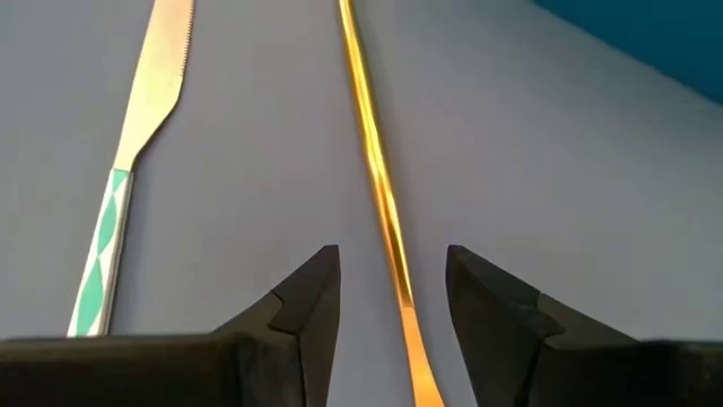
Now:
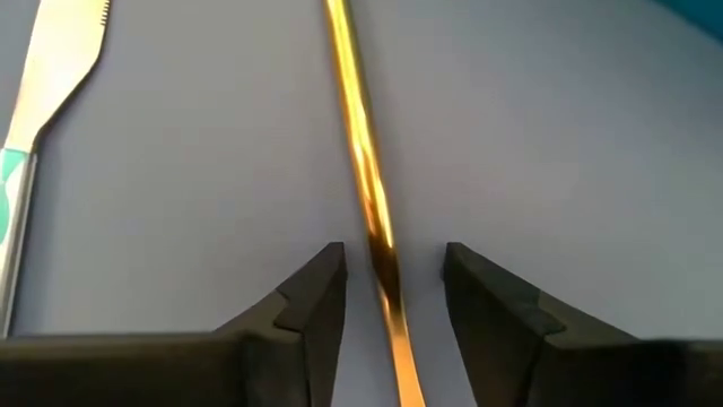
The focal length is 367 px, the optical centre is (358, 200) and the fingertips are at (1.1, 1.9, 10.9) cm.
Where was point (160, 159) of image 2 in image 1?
[224, 176]
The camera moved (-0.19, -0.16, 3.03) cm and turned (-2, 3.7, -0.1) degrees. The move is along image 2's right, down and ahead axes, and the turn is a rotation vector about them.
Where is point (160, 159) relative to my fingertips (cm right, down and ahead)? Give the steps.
Match in image 1: (224, 176)
Lens distortion: small
Without the rotation = (224, 176) rotated by (2, -3.7, 0.1) degrees = (196, 162)
Parallax in x = 196 - 160 = 36 px
Pixels from centre = 196 - 358 = -162 px
Depth = (focal length * move right - pixels from centre * move ahead) / parallax = (367 * (-0.19) - (-162) * 3.03) / 36 = (-69.73 - (-490.86)) / 36 = 421.13 / 36 = 11.7 cm
Right of the camera = (x - centre x) * depth / focal length = (160 - 358) * 11.7 / 367 = -6.3 cm
Down from the camera = (y - centre y) * depth / focal length = (159 - 200) * 11.7 / 367 = -1.3 cm
Offset = (right, down, depth) - fingertips = (-6.3, -1.3, 11.7) - (1.1, 1.9, 10.9) = (-7.4, -3.2, 0.8) cm
Is that point where the fingertips would close? no
